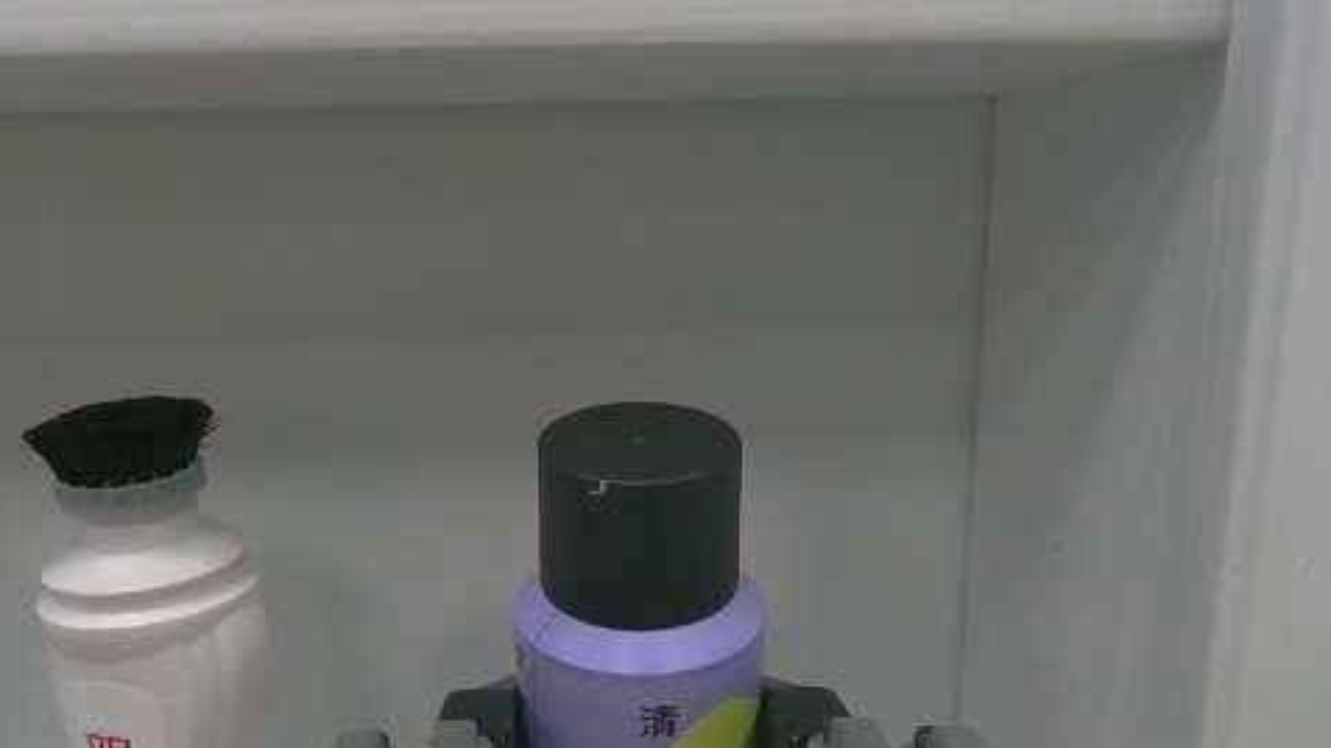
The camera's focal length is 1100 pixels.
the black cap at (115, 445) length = 1.2 inches
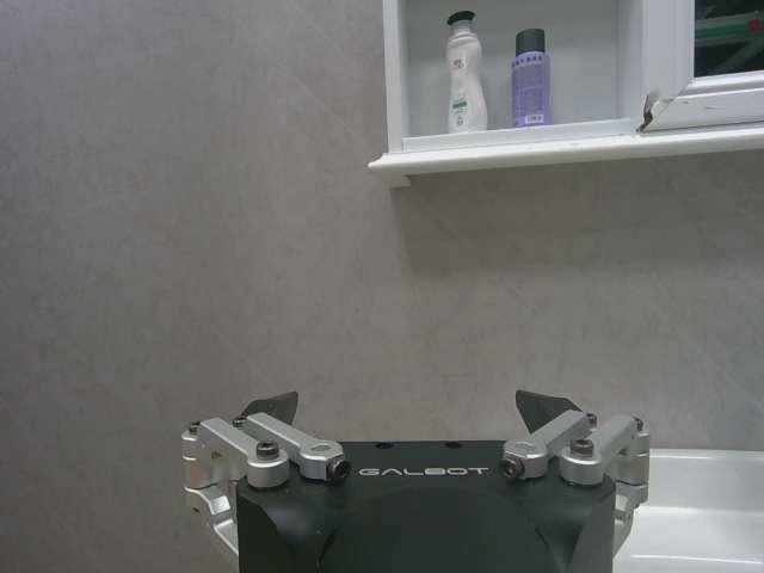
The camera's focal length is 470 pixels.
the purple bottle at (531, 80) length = 4.5 inches
